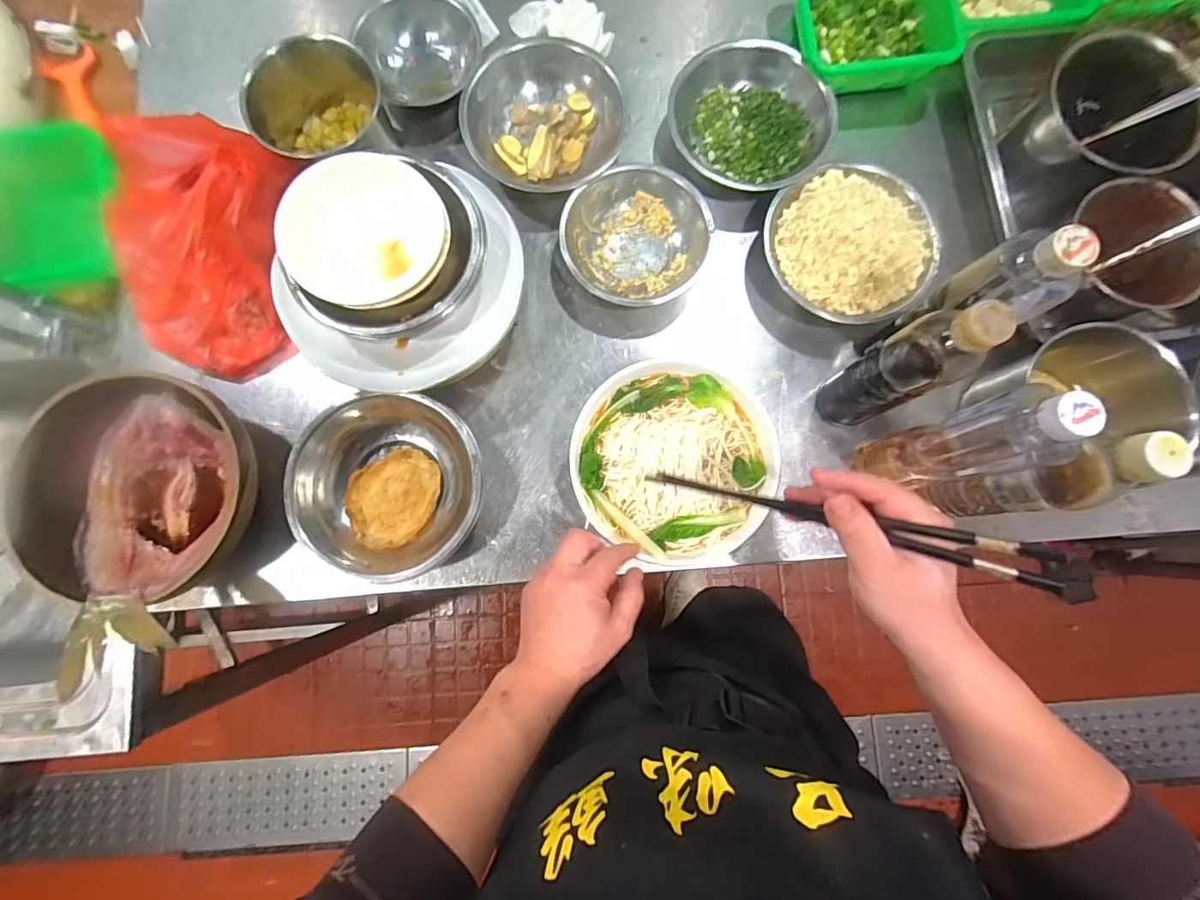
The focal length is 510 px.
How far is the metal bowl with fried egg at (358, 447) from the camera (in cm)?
52.4
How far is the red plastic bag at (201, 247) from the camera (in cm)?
52.7
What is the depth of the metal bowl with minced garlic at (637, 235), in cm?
56.9
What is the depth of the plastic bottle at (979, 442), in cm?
44.2
